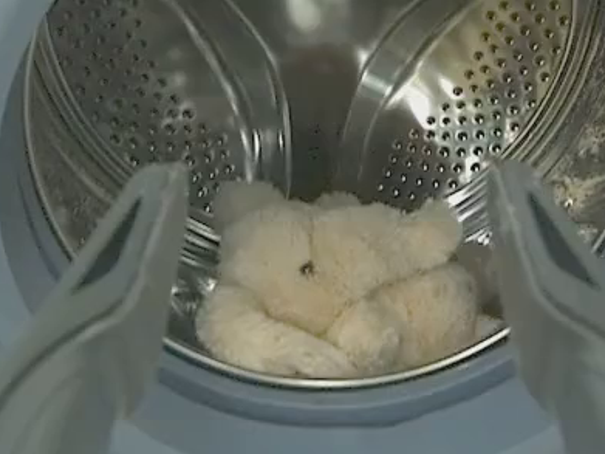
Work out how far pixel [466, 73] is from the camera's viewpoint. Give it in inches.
26.2 inches
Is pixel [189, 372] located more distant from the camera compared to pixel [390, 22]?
no
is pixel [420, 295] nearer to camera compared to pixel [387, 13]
yes
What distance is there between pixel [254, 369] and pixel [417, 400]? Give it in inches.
3.8 inches
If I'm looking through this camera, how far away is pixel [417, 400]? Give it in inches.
17.2 inches
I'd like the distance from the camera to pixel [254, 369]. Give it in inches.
18.2 inches
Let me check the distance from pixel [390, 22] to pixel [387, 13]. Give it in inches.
0.3 inches
